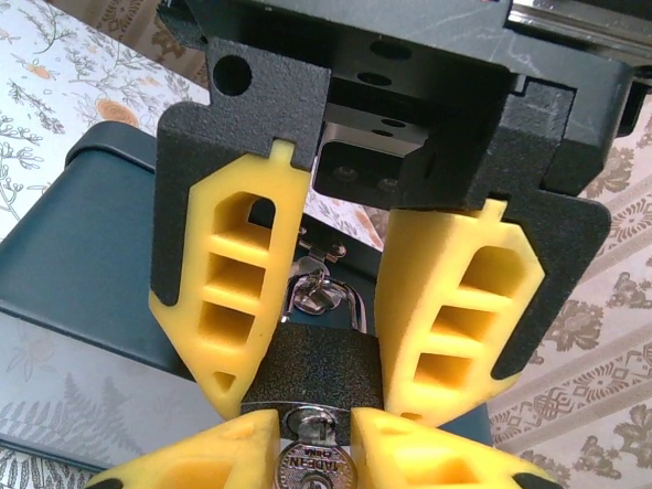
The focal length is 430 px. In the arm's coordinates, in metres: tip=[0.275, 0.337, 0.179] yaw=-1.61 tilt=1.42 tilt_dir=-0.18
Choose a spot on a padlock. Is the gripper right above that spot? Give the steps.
Padlock: at (326, 369)
Going straight down, the gripper lands at: (316, 428)
Gap right in the picture ≈ -0.003 m
Gap up in the picture ≈ 0.010 m
Picture right, in the arm's axes = (cos(yaw), sin(yaw)) = (cos(-1.61), sin(-1.61)) = (-0.039, -0.999)
Picture up, in the arm's axes = (-sin(yaw), cos(yaw)) = (0.999, -0.039)
Move = gap right × picture right + gap up × picture up = -0.003 × (-0.039, -0.999) + 0.010 × (0.999, -0.039) = (0.010, 0.003) m
New position = tip + move = (0.275, 0.337) + (0.010, 0.003) = (0.285, 0.340) m
Distance to move = √(0.010² + 0.003²) = 0.010 m
Lined up (within 0.02 m)? 0.010 < 0.02, so yes
